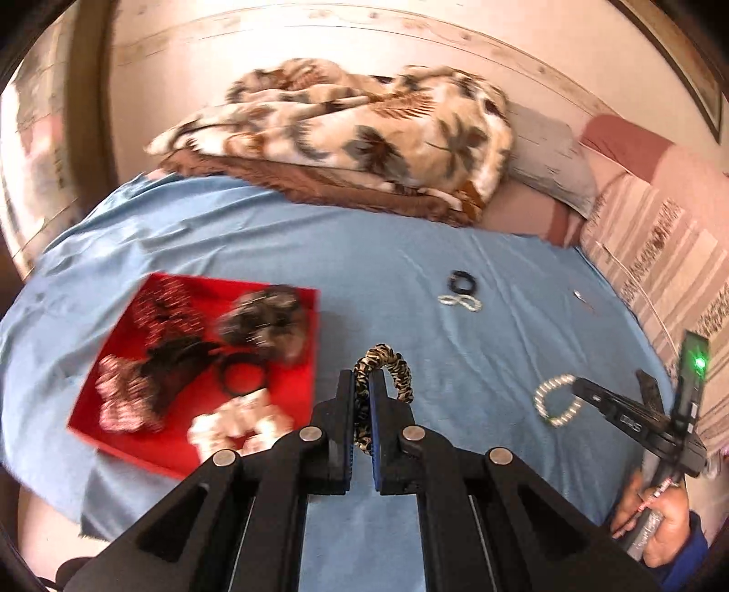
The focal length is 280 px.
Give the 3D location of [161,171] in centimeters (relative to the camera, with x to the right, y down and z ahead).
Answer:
(-60.9, -40.6, 61.2)

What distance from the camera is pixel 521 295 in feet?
1.519

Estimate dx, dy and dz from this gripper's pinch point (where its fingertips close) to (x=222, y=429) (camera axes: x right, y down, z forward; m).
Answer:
(-0.112, 0.065, 0.058)

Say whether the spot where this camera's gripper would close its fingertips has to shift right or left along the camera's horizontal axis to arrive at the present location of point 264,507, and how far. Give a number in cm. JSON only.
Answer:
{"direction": "left", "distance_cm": 2.2}

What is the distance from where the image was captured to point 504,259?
1.804 ft

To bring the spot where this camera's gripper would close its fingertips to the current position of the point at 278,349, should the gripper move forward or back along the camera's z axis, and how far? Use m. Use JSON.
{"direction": "forward", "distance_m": 0.130}

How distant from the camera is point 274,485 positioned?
0.056 m

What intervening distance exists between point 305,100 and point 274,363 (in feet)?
2.079

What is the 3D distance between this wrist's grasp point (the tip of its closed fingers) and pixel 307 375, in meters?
0.160

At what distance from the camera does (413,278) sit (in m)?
0.444

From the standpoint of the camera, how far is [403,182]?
0.571 metres

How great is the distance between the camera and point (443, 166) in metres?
0.548

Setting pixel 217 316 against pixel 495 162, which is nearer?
pixel 217 316

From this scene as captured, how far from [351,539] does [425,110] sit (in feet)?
2.397

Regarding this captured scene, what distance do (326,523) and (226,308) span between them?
267 mm

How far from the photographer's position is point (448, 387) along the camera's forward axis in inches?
11.85

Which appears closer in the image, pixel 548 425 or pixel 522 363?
pixel 548 425

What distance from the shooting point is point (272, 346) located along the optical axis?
0.259 m

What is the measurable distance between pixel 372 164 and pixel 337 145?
0.084 m

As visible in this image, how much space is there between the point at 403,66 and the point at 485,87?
25.5 cm

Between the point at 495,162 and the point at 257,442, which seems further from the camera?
the point at 495,162

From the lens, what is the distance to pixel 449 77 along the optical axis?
575 mm

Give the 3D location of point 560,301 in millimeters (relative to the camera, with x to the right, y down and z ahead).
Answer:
(409, -9, 474)

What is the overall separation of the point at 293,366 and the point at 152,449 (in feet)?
0.560

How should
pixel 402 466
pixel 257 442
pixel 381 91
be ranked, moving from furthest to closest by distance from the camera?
pixel 381 91 > pixel 257 442 > pixel 402 466

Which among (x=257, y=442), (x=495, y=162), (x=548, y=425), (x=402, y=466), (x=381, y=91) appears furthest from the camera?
(x=381, y=91)

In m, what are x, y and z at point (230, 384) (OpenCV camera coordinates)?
(-0.132, 0.079, 0.251)
